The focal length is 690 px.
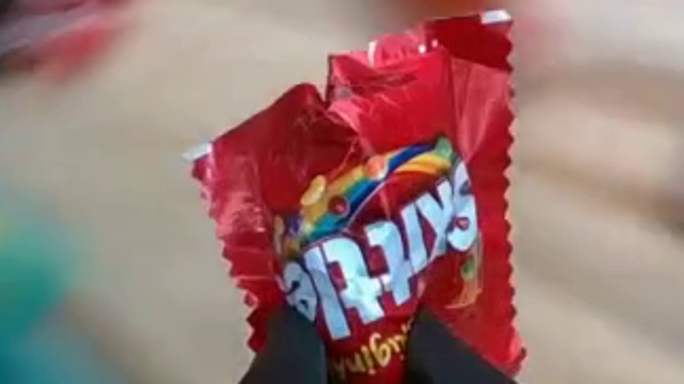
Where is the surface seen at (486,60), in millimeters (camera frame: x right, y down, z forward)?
(23, -21, 112)

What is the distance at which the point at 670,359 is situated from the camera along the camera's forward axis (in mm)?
256

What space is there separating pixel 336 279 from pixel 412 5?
207 millimetres

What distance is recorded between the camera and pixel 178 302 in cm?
38.7

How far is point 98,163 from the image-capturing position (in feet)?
1.60

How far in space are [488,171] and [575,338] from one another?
0.626 ft

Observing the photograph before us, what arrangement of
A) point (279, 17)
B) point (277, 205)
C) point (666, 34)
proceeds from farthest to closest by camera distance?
1. point (279, 17)
2. point (666, 34)
3. point (277, 205)

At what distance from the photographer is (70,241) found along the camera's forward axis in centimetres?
46.0

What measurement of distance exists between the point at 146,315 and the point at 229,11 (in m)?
0.23

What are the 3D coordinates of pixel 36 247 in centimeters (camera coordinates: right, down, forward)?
(-19.6, 3.6, 42.8)

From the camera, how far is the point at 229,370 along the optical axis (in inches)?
13.70

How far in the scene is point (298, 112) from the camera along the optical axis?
0.10m

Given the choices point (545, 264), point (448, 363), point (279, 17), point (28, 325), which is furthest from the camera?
point (279, 17)

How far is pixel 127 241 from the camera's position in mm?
432

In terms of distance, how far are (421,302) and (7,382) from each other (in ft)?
1.28

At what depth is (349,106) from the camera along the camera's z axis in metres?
0.10

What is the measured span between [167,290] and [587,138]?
9.52 inches

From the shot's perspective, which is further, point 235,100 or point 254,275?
point 235,100

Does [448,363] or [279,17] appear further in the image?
[279,17]

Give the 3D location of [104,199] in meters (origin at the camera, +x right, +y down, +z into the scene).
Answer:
(-0.163, 0.005, 0.463)

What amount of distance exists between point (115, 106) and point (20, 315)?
17.5 centimetres

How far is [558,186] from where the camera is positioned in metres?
0.31

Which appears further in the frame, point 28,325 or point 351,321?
point 28,325
